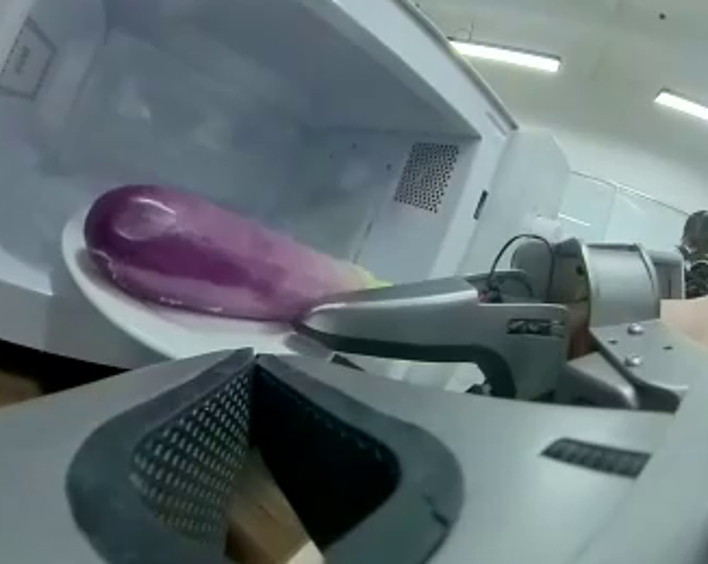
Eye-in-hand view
What's the camera's distance to point x=387, y=278?
=> Approximately 273 mm
What's the length of the vector from point x=387, y=278 to point x=411, y=280?
=> Approximately 21 mm
How far is point x=409, y=187 from point x=439, y=189?
=> Approximately 29 mm
Between point x=450, y=9 and point x=307, y=103, what's closest to the camera?
=> Point x=307, y=103
Say how far point x=439, y=252 is from point x=307, y=103.
=> Approximately 210 mm
For this image, determine the depth of point x=409, y=187.
=> Approximately 269 mm
